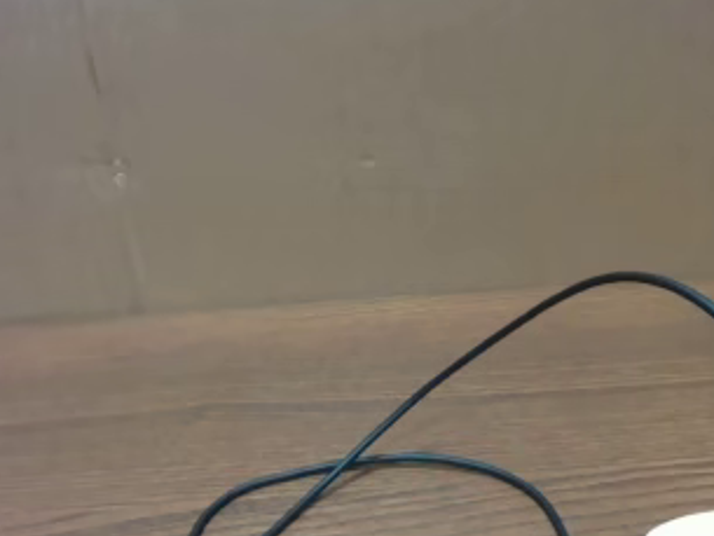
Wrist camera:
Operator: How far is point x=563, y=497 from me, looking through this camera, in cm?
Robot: Approx. 38.5 cm
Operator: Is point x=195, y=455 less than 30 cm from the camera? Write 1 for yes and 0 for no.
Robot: 0
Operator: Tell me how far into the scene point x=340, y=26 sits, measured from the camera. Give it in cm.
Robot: Approx. 57.1 cm
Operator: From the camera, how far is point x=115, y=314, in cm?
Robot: Approx. 65.2 cm
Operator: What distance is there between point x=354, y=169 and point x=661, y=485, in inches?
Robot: Approx. 13.2 in
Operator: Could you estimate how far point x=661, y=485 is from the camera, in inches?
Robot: Approx. 15.1 in
